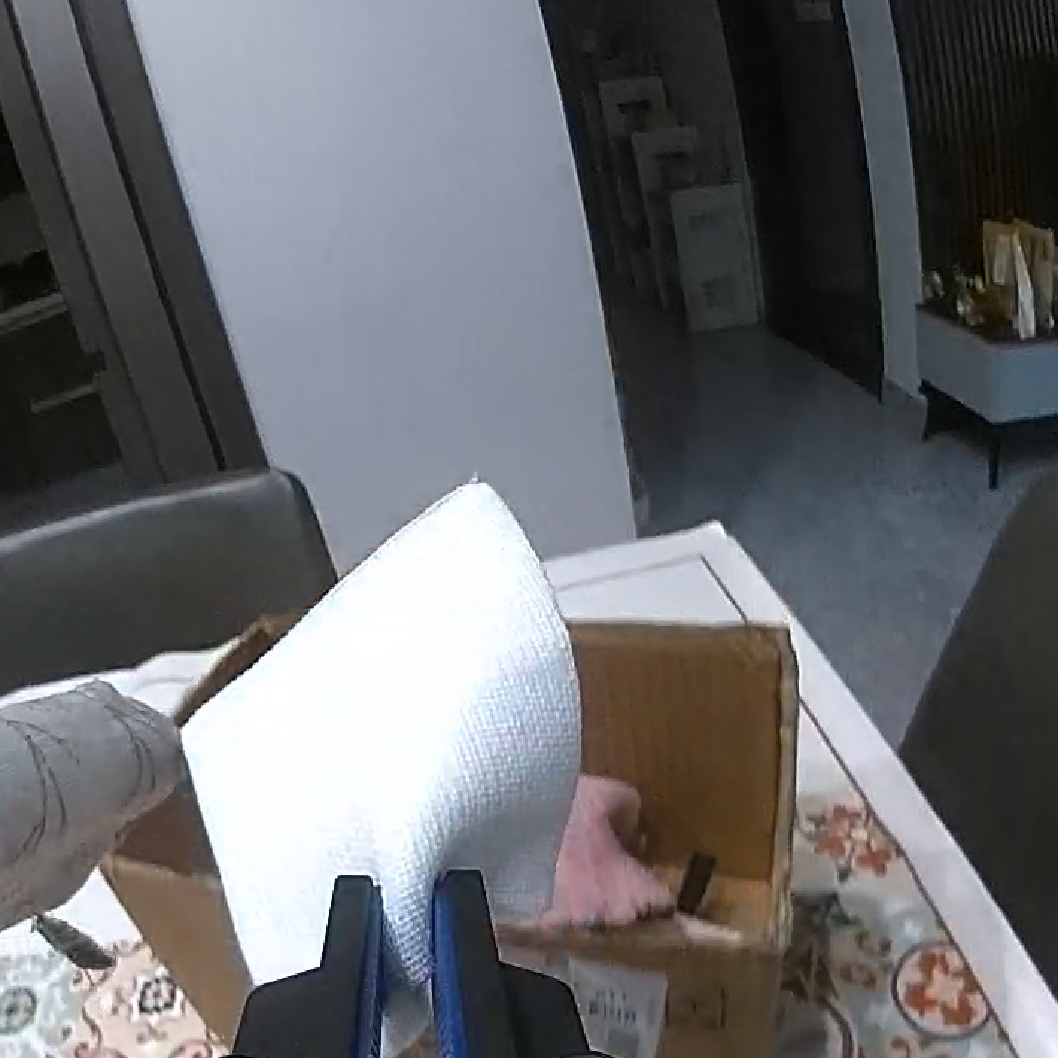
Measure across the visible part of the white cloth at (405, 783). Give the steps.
Actual size: about 6.5 cm
Endpoints: (238, 935), (567, 637)
Size in the image = sqrt((567 - 238)^2 + (935 - 637)^2) = 444 px
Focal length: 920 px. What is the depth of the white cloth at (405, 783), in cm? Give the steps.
Depth = focal length * actual size / size in the image = 920 * 6.5 / 444 = 13.5 cm
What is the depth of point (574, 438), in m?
1.47
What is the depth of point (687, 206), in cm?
301.8
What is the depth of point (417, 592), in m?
0.14
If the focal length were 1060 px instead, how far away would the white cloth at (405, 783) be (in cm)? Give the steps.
Depth = focal length * actual size / size in the image = 1060 * 6.5 / 444 = 15.5 cm
